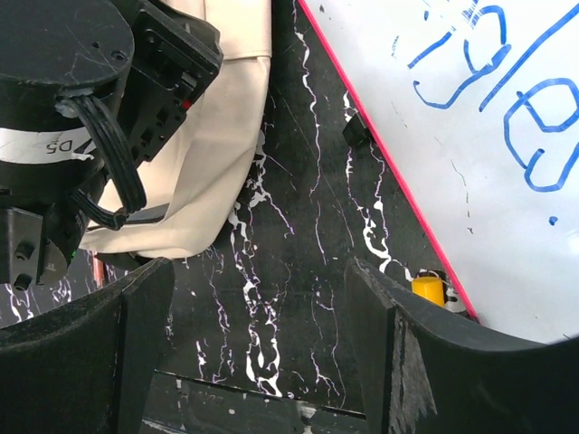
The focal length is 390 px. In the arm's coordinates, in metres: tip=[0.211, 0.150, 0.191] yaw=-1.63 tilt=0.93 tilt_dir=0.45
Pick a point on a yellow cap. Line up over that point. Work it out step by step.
Yellow cap: at (427, 285)
Going straight down, the gripper lands at: (392, 223)
Gap right in the image: about 0.030 m
Gap up in the image: about -0.042 m
Image right, in the arm's axes = (cos(yaw), sin(yaw)) = (cos(-1.63), sin(-1.63)) = (-0.059, -0.998)
Image up, in the arm's axes = (-sin(yaw), cos(yaw)) = (0.998, -0.059)
Move = gap right * image right + gap up * image up = 0.030 * (-0.059, -0.998) + (-0.042) * (0.998, -0.059) = (-0.044, -0.027) m
New position = tip + move = (0.211, 0.150) + (-0.044, -0.027) = (0.167, 0.123) m
Length of the move = sqrt((-0.044)^2 + (-0.027)^2) = 0.052 m
Lined up already (within 0.02 m)? 0.052 >= 0.02, so no
